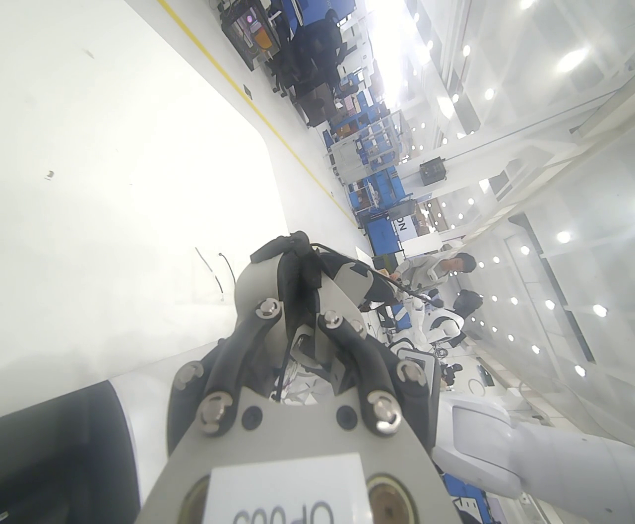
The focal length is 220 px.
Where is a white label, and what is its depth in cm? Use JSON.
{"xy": [320, 490], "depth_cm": 4.7}
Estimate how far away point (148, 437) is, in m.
0.230
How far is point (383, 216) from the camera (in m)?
5.894
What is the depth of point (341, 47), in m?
3.323
